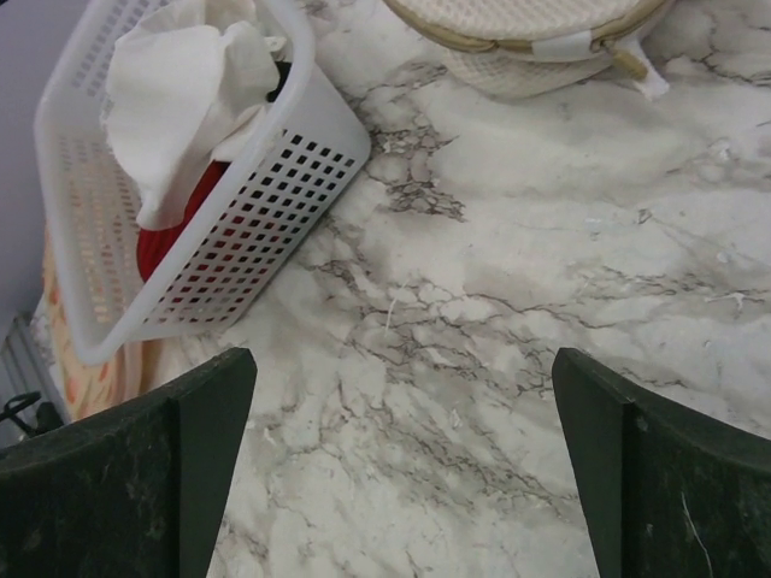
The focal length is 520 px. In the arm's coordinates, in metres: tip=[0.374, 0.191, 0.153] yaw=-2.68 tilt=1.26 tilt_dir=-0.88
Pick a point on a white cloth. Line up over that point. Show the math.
White cloth: at (187, 96)
Going straight down, the gripper lands at: (568, 397)
Gap right in the picture ≈ -0.207 m
Gap up in the picture ≈ 0.207 m
Picture right, in the arm's axes = (cos(yaw), sin(yaw)) = (cos(-2.68), sin(-2.68)) = (-0.895, -0.445)
Picture up, in the arm's axes = (-sin(yaw), cos(yaw)) = (0.445, -0.895)
Move = gap right × picture right + gap up × picture up = -0.207 × (-0.895, -0.445) + 0.207 × (0.445, -0.895) = (0.277, -0.093) m
Goal = tip + move = (0.374, 0.191) + (0.277, -0.093) = (0.651, 0.098) m
Length of the move = √(0.277² + (-0.093)²) = 0.292 m
Lined up to begin with (within 0.02 m)? 0.292 ≥ 0.02, so no
